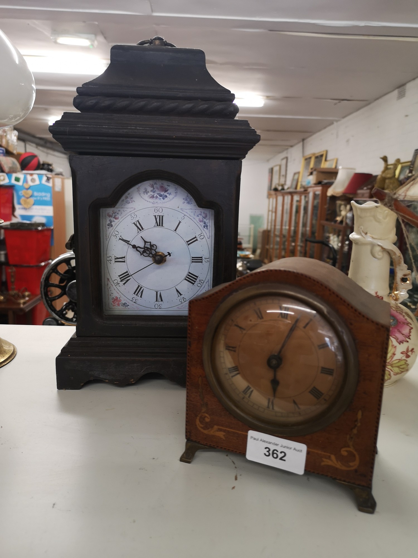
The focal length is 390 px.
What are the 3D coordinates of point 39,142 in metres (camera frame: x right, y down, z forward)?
(-3.80, -3.05, 8.75)

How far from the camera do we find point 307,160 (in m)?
7.05

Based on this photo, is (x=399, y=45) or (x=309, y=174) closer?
(x=399, y=45)

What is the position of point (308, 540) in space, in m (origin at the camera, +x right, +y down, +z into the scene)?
(0.12, 0.31, 0.47)

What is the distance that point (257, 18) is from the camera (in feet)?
8.47

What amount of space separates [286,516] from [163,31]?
3194 mm

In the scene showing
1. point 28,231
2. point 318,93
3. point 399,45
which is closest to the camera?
point 399,45

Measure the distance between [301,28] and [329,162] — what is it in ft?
10.8

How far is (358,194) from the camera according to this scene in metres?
3.56

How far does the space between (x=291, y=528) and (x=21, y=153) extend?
540 cm

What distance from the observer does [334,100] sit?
14.8 feet

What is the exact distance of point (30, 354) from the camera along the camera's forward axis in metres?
0.96

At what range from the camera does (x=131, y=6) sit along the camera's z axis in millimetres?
2463

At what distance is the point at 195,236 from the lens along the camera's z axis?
2.59ft

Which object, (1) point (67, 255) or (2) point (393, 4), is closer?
(1) point (67, 255)

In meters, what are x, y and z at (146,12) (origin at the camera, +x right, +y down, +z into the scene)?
(-0.40, -1.73, 2.53)

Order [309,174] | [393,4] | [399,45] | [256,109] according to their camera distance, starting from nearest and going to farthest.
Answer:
1. [393,4]
2. [399,45]
3. [256,109]
4. [309,174]

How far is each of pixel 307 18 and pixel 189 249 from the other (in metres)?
2.54

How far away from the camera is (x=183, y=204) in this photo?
776 mm

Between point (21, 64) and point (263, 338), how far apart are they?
0.63 m

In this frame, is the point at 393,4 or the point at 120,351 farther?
the point at 393,4

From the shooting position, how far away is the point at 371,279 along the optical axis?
0.79m

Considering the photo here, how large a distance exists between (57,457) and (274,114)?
567 cm
